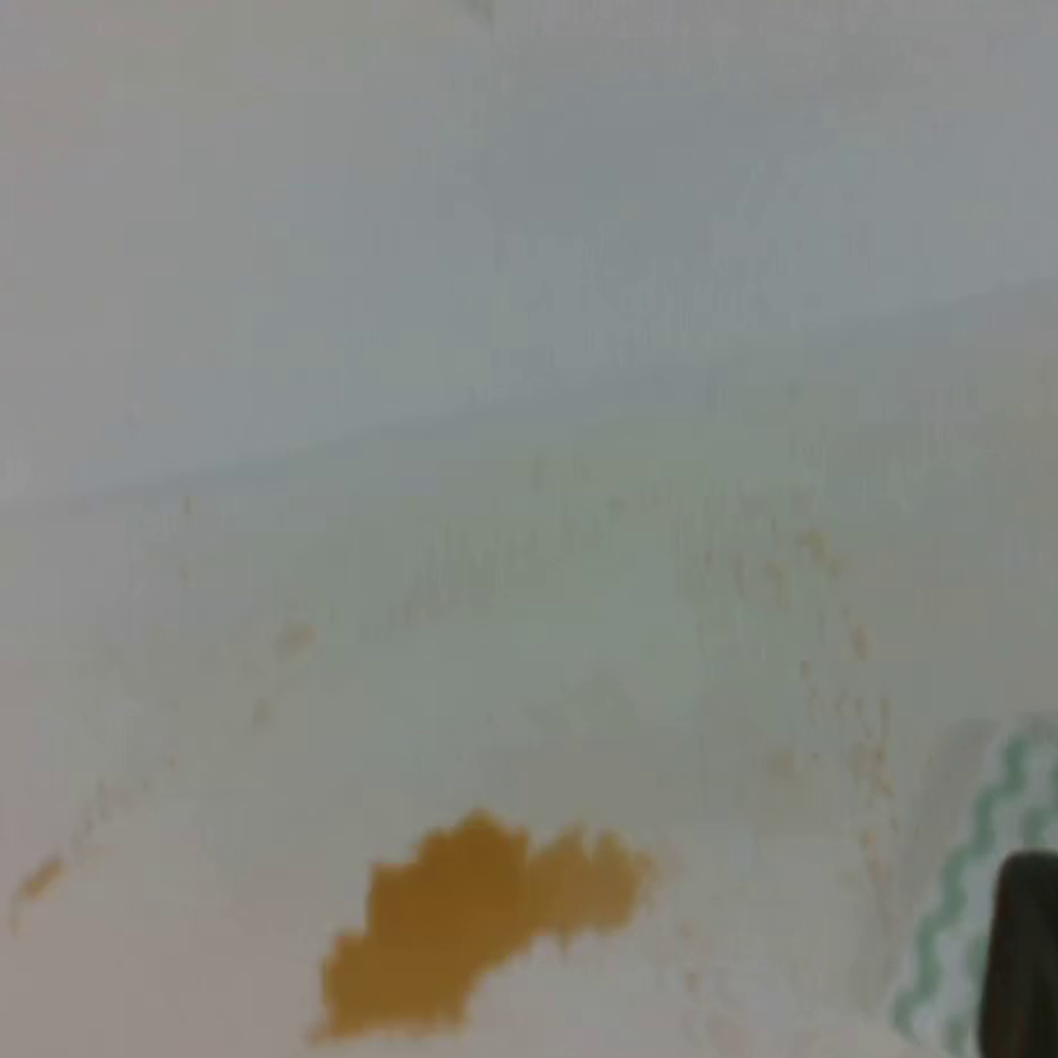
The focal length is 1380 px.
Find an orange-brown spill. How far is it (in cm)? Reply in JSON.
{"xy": [467, 916], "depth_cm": 46.0}
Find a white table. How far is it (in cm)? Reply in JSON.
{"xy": [159, 691], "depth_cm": 59.1}
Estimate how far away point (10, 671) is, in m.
0.639
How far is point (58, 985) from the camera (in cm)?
51.0
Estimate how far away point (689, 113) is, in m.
0.512
